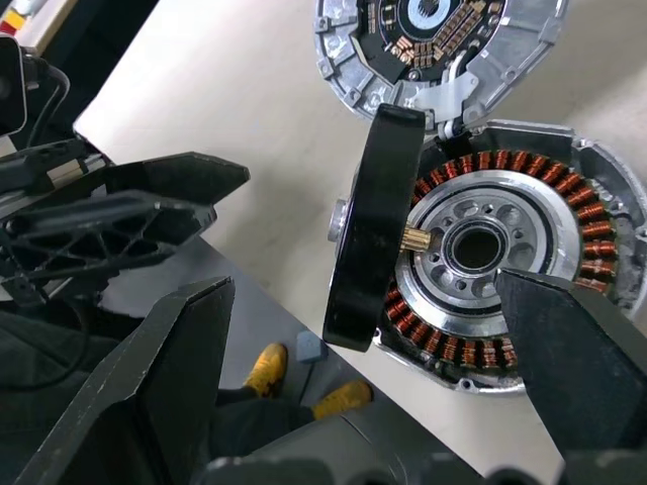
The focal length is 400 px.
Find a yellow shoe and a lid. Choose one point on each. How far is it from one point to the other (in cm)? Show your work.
Yellow shoe: pixel (354, 394), depth ~ 81.8 cm
Lid: pixel (446, 60), depth ~ 14.6 cm
Gap in the image plane ~ 36.9 cm
Depth gap = 81.8 - 14.6 = 67.2 cm
Straight-line distance = sqrt(gap in the image plane**2 + depth gap**2) = sqrt(36.9**2 + 67.2**2) = 76.7 cm
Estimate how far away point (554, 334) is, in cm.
7.8
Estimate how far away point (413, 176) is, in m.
0.101
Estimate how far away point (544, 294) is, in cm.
8.2
